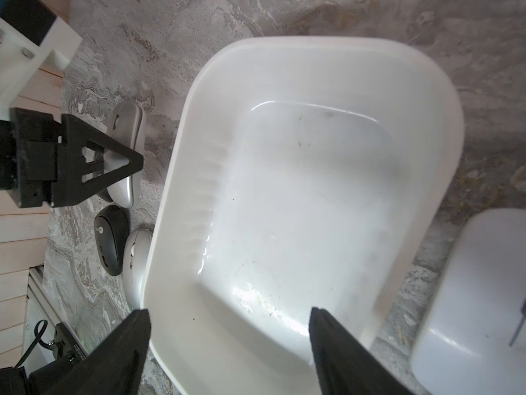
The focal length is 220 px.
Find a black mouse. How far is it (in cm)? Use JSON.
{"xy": [110, 220], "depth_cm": 31.0}
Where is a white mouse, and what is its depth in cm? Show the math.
Pixel: (139, 240)
Endpoints: (128, 304), (140, 229)
Apparent size = √((140 − 128)² + (304 − 229)²) = 76 px
Real size ≈ 9.6 cm
Distance from the camera = focal length × real size ÷ apparent size = 220 × 9.6 ÷ 76 = 27.8 cm
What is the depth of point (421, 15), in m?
0.15
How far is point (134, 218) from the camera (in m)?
0.32
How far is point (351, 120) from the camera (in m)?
0.16
